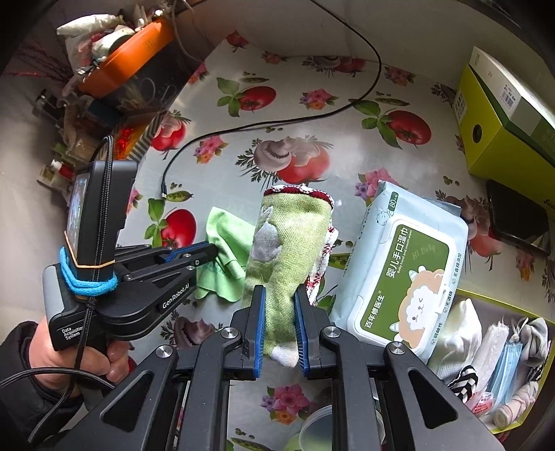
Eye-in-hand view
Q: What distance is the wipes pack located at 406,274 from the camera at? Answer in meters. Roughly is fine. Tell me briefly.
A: About 0.13 meters from the camera.
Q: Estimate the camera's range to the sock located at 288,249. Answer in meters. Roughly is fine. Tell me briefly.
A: Roughly 0.12 meters from the viewpoint.
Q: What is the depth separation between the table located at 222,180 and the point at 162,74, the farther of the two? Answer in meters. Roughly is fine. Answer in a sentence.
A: It's 0.08 meters deeper.
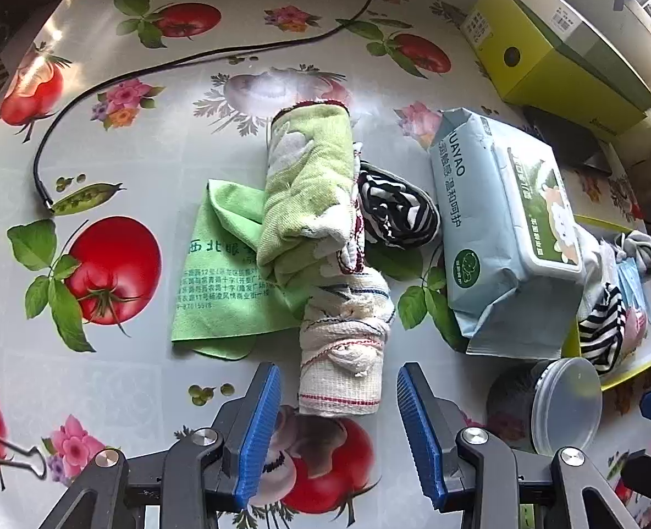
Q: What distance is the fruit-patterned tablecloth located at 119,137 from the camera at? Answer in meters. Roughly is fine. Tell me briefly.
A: About 0.20 meters from the camera.
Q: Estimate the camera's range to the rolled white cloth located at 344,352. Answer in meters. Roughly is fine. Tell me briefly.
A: Roughly 0.15 meters from the viewpoint.
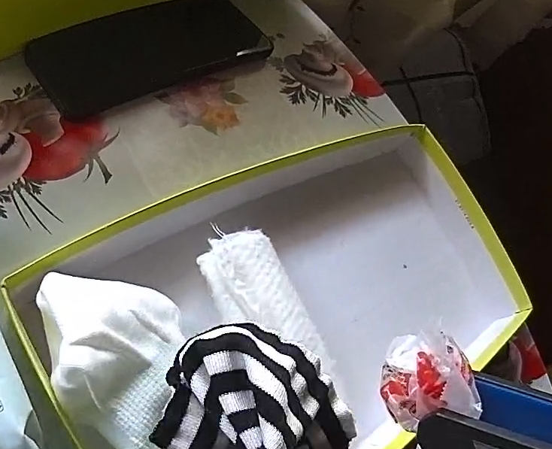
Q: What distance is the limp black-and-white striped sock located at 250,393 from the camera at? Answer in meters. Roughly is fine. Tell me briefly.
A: About 0.11 meters from the camera.
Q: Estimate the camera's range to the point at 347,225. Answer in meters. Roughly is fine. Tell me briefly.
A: Roughly 0.28 meters from the viewpoint.
